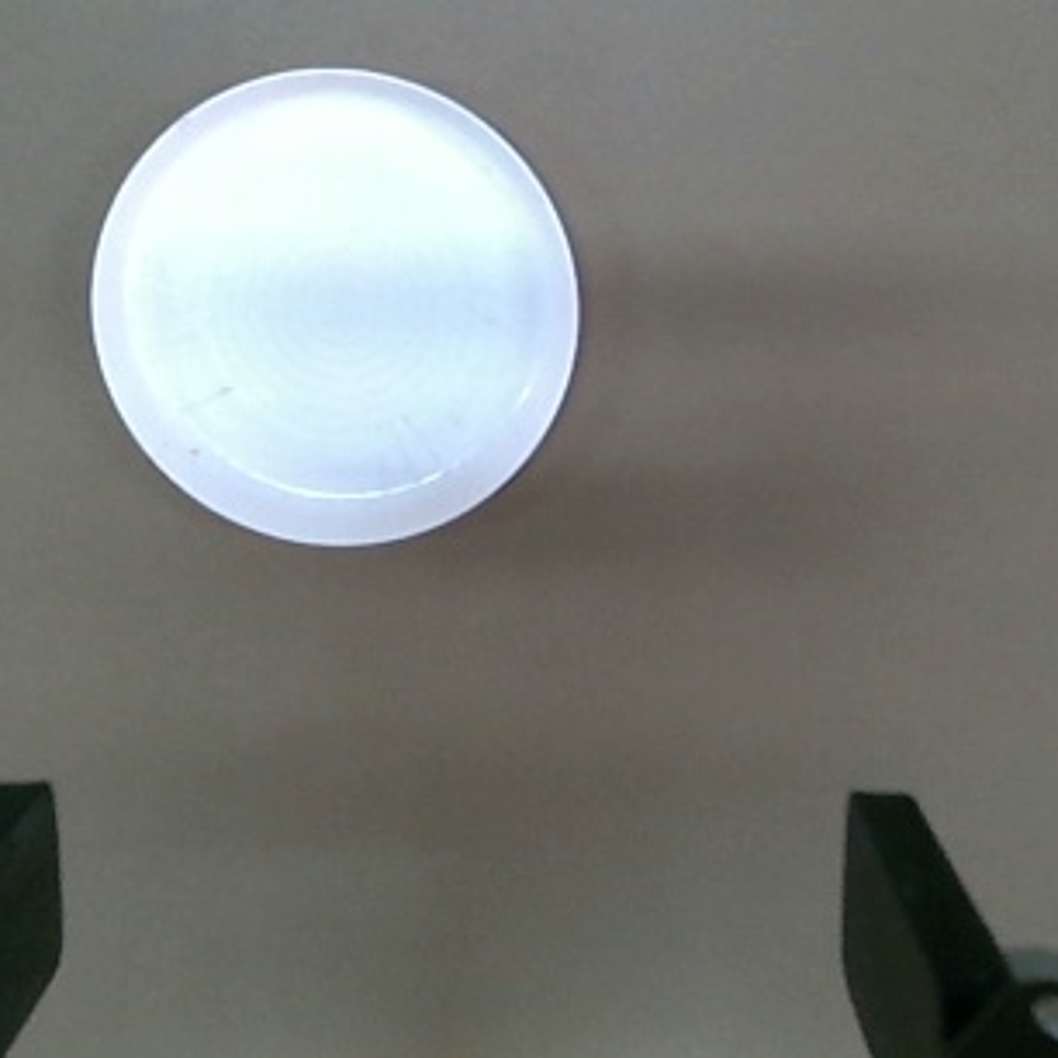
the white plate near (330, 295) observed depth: 52 cm.
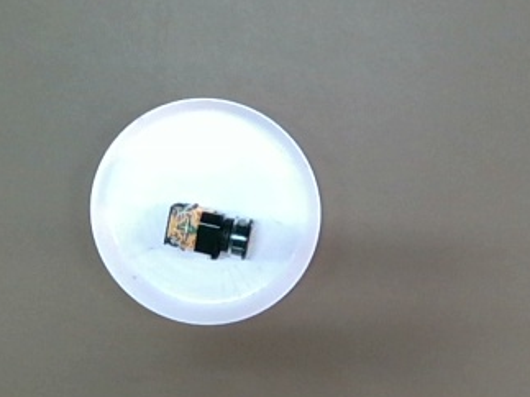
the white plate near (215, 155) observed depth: 52 cm.
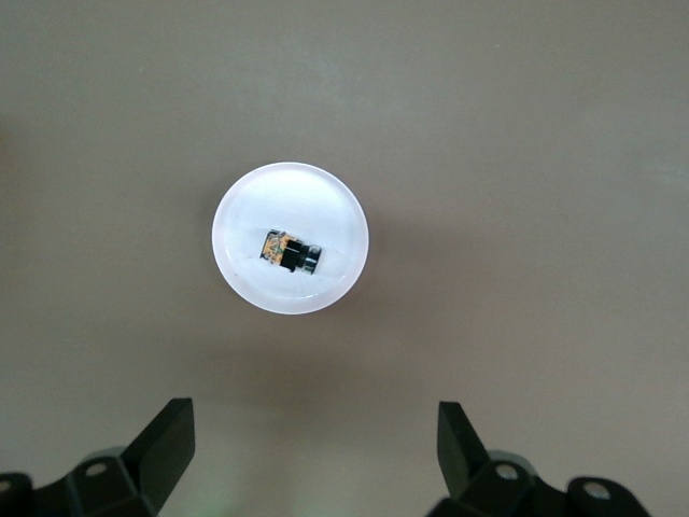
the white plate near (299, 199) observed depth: 50 cm.
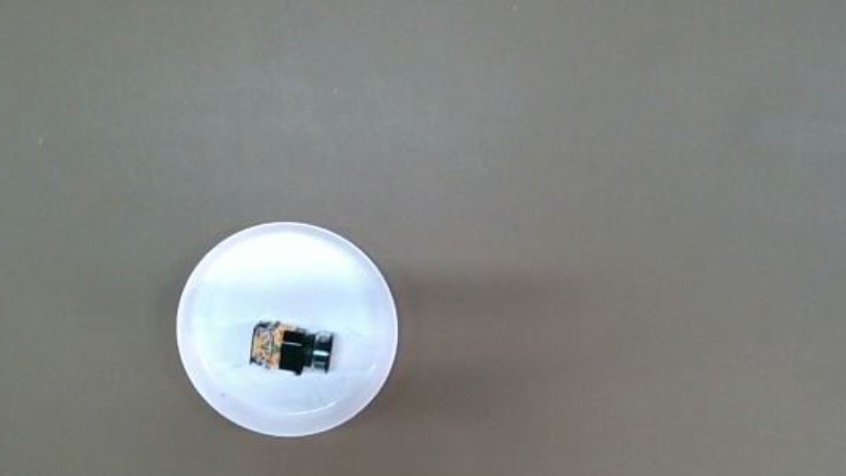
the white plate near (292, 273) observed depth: 52 cm.
